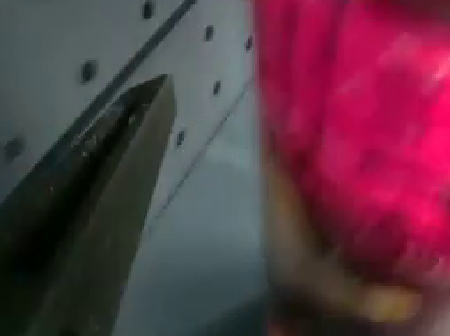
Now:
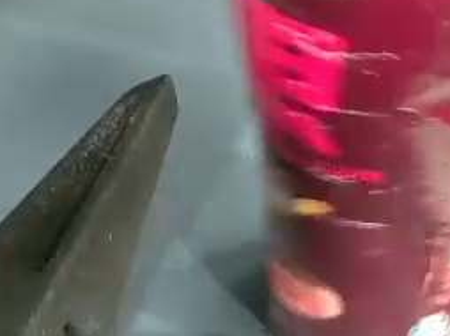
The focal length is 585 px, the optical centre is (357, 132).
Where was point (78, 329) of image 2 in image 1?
on the gripper
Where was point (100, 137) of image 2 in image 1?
on the gripper
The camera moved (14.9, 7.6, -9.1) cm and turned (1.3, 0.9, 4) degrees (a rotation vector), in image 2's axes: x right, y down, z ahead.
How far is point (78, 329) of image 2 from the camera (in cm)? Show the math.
Same point in image 1: it moves with the camera, so can't triangulate
Depth by eye ~ 8.3 cm
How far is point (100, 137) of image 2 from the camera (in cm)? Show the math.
Same point in image 1: it moves with the camera, so can't triangulate
Depth by eye ~ 10.1 cm
